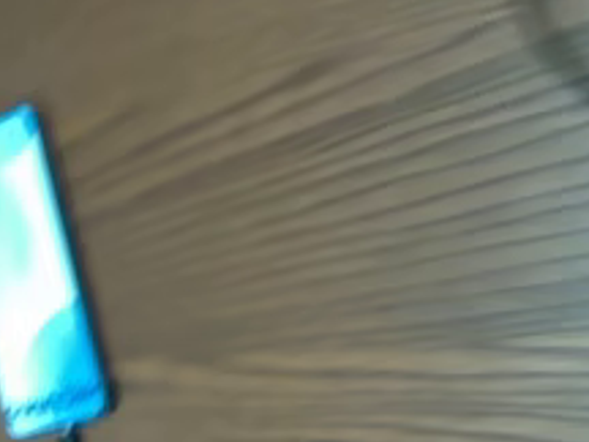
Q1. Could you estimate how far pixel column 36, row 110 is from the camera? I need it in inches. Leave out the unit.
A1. 18.0

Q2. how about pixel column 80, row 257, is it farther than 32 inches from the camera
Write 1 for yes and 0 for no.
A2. 0

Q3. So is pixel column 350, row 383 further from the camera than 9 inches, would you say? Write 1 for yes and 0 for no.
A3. 1

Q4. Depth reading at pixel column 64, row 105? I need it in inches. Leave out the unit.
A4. 17.6

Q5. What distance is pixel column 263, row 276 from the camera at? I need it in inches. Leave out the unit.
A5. 15.2

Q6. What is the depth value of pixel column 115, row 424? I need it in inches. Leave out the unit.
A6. 17.3

